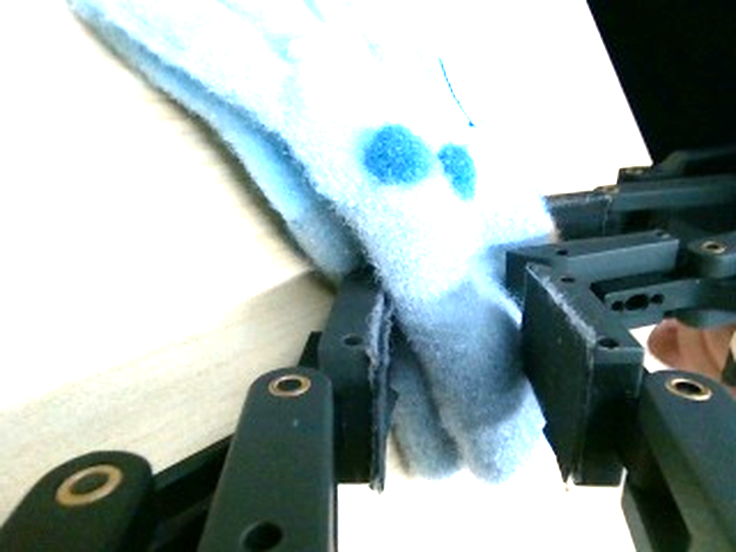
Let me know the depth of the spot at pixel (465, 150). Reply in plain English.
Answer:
Approximately 9.8 centimetres.
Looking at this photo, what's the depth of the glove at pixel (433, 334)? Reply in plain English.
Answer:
8.6 centimetres or so.
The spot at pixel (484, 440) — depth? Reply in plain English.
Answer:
Estimated at 8.9 centimetres.
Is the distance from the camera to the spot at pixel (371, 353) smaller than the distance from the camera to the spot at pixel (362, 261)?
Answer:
Yes.
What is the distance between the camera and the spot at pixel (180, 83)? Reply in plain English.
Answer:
Somewhere near 8.8 centimetres.
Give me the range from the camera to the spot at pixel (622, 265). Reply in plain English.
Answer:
11.1 centimetres, roughly.
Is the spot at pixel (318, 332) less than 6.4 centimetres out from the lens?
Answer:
No.
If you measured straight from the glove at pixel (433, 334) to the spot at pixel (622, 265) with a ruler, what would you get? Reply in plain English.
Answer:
It comes to 5.5 centimetres.
